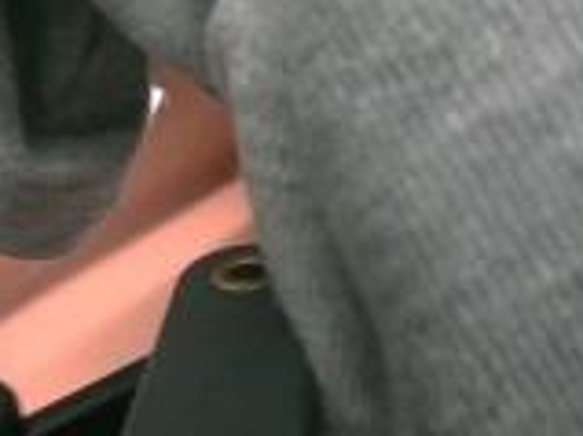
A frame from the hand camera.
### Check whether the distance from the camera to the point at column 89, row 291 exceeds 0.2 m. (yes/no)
yes

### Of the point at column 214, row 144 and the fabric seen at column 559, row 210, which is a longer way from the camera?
point at column 214, row 144

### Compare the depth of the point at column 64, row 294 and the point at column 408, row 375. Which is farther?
point at column 64, row 294

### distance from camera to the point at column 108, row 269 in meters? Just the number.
0.324

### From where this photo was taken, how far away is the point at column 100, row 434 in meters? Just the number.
0.082

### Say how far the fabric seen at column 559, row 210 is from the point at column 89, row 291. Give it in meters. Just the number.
0.284

